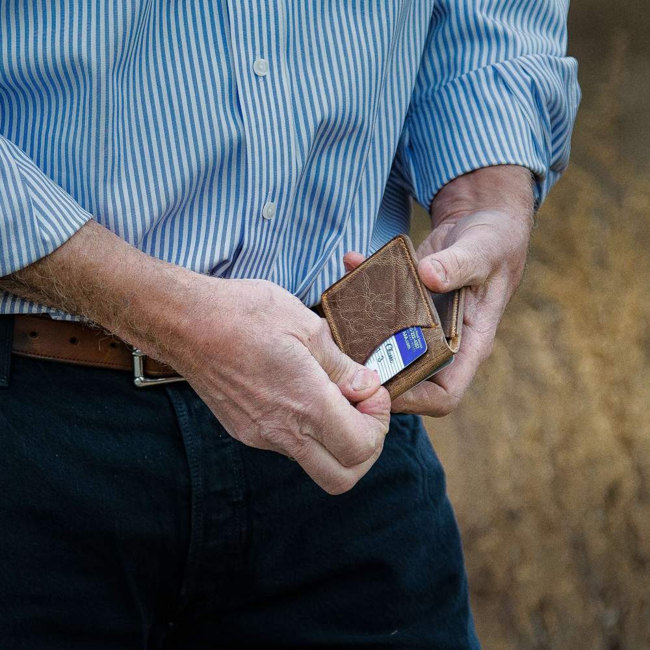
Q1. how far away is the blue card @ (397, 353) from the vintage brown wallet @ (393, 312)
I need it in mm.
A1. The distance is about 26 mm.

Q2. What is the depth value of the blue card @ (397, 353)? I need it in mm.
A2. About 719 mm.

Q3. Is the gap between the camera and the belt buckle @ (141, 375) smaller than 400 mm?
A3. no

